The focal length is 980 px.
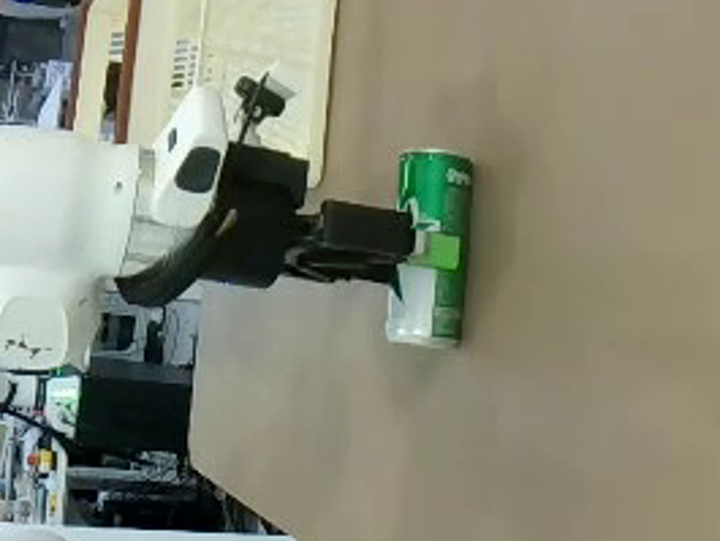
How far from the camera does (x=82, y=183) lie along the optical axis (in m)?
0.565

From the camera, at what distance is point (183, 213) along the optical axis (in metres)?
0.581

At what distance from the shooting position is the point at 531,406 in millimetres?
598

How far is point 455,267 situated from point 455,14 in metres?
0.206

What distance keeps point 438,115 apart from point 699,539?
0.404 metres

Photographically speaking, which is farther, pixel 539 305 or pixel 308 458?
pixel 308 458

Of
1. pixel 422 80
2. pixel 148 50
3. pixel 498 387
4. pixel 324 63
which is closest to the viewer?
pixel 498 387

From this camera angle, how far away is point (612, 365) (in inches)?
21.03

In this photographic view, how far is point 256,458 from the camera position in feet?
3.358

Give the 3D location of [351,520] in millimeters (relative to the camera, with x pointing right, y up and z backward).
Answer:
(-5, -211, -804)

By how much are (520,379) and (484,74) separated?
0.227 metres

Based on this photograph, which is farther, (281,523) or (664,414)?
(281,523)

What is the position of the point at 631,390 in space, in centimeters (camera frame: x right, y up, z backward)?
(15.1, -6.3, -51.8)

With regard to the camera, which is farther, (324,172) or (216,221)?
(324,172)

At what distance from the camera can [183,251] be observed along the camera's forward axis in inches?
23.30

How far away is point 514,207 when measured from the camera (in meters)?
0.643

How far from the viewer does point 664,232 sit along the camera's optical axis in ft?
1.666

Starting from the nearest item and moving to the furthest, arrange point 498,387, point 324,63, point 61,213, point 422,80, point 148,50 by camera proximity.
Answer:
point 61,213, point 498,387, point 422,80, point 148,50, point 324,63

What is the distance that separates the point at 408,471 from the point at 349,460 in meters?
0.108

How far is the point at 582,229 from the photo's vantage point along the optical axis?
575mm

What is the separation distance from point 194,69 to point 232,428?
1.420 feet

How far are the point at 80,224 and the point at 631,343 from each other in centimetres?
32.8

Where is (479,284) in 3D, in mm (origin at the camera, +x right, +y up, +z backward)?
(84, -9, -673)
